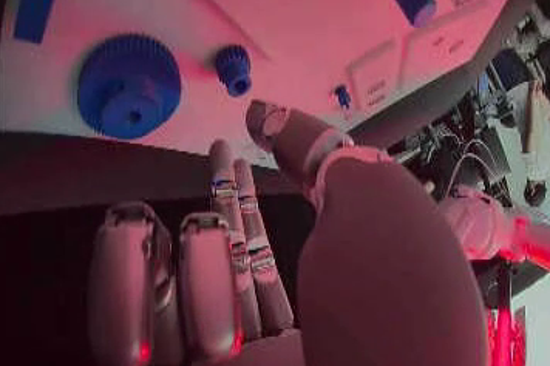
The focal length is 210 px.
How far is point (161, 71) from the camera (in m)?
0.087
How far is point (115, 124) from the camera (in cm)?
8.3
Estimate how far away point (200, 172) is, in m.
0.254
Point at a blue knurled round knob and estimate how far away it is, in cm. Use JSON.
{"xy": [232, 62], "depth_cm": 10.7}
